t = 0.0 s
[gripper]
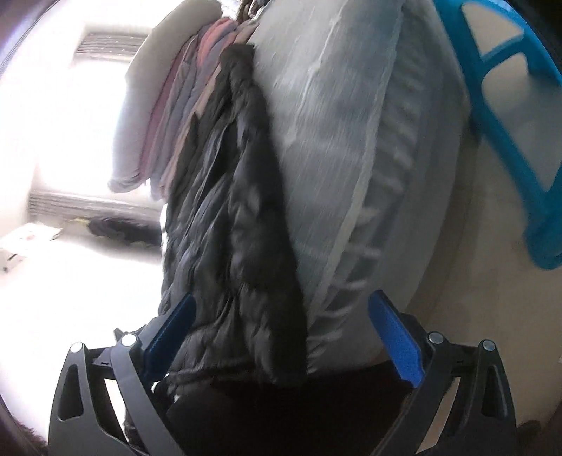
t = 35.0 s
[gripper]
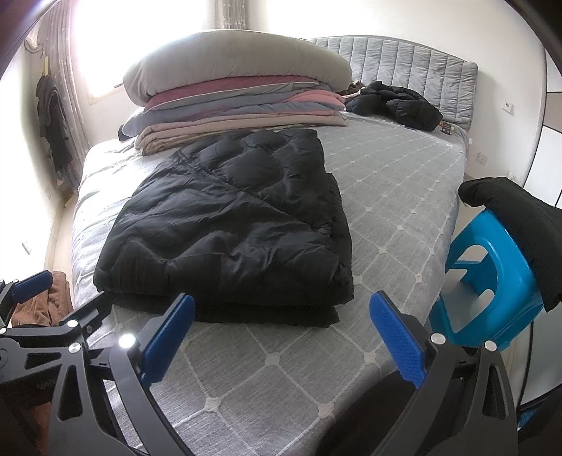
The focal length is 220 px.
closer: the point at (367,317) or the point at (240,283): point at (240,283)
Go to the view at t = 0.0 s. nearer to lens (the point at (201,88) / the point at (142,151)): point at (201,88)
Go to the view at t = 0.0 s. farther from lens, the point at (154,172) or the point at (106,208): point at (106,208)
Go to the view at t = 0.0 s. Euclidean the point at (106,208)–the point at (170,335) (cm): 256.3
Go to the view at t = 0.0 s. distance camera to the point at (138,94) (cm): 47.5
